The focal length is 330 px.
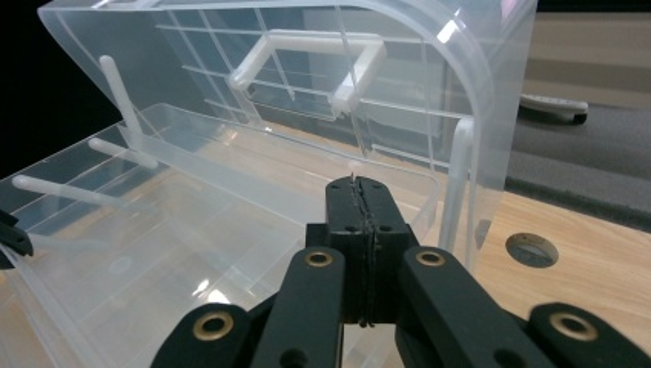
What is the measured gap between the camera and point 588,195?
1.222 meters

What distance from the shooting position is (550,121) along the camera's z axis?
5.371ft

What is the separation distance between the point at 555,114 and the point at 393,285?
2.011 meters

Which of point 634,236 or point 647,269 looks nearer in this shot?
point 647,269

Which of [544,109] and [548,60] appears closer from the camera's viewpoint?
[548,60]

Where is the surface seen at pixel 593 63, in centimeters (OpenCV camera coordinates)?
(86.0, -38.5, 106.0)

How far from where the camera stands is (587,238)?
362 mm

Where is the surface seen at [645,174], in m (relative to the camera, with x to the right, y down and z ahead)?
(1.225, -0.037, 1.267)

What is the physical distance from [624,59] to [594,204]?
49.1 cm

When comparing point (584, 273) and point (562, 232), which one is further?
point (562, 232)

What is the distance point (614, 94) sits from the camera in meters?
1.064

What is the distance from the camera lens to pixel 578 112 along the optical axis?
1.583 metres

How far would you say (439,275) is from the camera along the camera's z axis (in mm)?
69

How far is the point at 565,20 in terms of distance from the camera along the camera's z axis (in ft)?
3.436

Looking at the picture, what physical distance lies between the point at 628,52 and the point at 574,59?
0.128m

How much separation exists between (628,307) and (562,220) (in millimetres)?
113

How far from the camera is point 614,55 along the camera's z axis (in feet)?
3.335
